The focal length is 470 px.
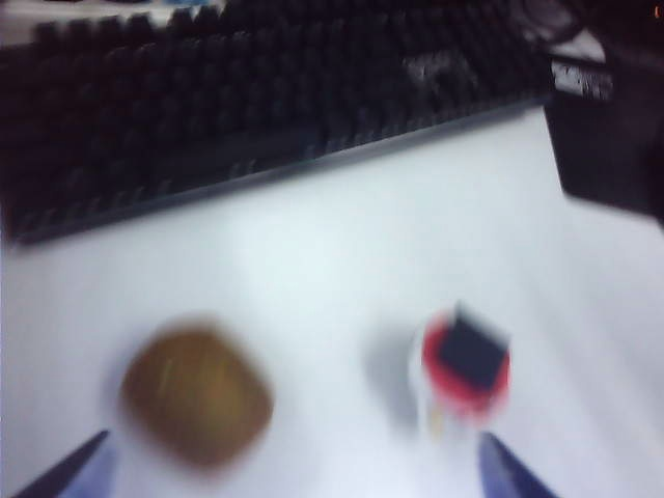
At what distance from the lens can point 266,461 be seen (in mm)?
245

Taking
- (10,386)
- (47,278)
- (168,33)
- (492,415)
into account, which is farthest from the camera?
(168,33)

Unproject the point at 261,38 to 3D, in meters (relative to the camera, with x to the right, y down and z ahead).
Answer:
(-0.057, -0.152, 0.340)

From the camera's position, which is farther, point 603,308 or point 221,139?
point 603,308

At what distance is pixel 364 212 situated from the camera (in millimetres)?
346

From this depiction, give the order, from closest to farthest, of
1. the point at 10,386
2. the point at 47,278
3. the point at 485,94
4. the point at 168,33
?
the point at 10,386 < the point at 47,278 < the point at 168,33 < the point at 485,94

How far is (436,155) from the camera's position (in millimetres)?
397

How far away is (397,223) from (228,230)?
12.3cm

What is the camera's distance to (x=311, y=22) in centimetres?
36.5

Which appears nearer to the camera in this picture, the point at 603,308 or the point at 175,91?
the point at 175,91

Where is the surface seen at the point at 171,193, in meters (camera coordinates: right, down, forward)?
(-0.102, -0.034, 0.285)

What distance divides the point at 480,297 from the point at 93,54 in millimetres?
301

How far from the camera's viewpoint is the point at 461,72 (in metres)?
0.399

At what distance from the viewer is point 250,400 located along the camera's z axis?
0.217 m

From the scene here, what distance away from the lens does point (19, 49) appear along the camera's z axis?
28.4 cm

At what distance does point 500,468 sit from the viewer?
0.088 m

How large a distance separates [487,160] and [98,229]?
30.8 cm

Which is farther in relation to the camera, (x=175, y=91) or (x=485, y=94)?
(x=485, y=94)

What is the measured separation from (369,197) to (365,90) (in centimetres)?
7.9

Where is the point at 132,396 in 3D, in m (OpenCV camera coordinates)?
(-0.092, 0.065, 0.210)

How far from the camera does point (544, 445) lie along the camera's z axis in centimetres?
29.1

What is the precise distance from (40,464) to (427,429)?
0.653ft

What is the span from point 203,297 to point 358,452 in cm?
12.5
